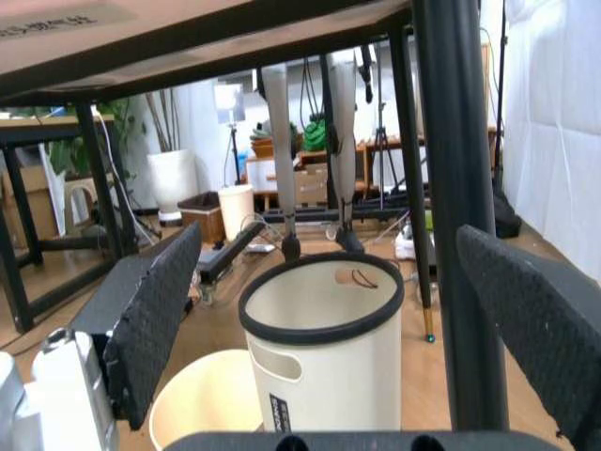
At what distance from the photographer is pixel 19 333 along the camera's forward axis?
4.631 ft

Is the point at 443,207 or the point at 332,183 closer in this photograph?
the point at 443,207

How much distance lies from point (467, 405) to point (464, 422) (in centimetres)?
1.6

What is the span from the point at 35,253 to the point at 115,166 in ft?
3.018

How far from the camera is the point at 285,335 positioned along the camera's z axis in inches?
13.31

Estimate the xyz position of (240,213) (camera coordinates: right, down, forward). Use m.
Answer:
(-0.394, -0.080, 2.067)

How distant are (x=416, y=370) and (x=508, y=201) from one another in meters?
1.345

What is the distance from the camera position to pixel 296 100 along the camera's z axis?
2567mm

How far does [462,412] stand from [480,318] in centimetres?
7.1

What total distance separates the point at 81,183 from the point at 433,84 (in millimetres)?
2766

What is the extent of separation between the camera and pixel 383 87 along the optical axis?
7.256 ft

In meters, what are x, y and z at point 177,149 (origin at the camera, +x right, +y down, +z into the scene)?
(-1.148, -0.562, 2.852)

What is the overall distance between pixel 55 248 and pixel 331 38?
2.337m

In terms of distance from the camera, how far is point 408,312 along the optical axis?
1.183 m

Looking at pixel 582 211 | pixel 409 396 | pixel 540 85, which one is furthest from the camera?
pixel 540 85

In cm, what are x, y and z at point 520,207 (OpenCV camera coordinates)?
(121.2, -9.2, 164.9)

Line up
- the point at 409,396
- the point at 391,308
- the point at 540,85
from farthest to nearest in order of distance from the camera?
the point at 540,85 > the point at 409,396 > the point at 391,308

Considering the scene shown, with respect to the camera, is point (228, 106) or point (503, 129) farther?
point (228, 106)

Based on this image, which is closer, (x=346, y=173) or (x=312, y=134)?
(x=346, y=173)

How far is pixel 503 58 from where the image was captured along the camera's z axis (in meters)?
1.787

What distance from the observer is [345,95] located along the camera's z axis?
1.622 m

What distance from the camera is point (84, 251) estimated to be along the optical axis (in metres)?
2.354

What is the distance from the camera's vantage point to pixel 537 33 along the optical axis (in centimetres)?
137.2
